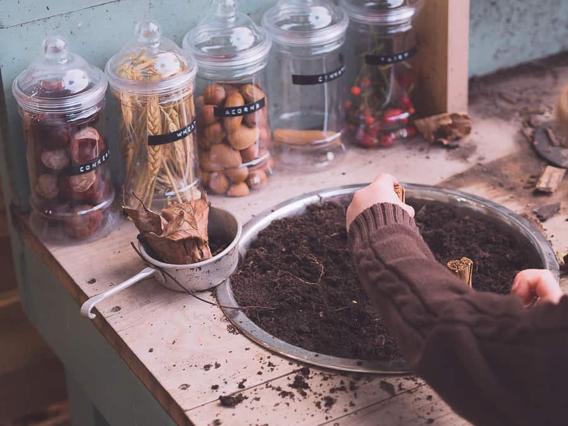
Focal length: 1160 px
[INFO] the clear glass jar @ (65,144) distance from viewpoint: 141.2 centimeters
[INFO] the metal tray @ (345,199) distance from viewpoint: 153.6 centimeters
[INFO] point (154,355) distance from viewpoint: 127.9 centimeters
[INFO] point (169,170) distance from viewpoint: 147.5 centimeters
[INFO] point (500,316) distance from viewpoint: 109.5 centimeters
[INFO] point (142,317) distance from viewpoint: 133.5 centimeters
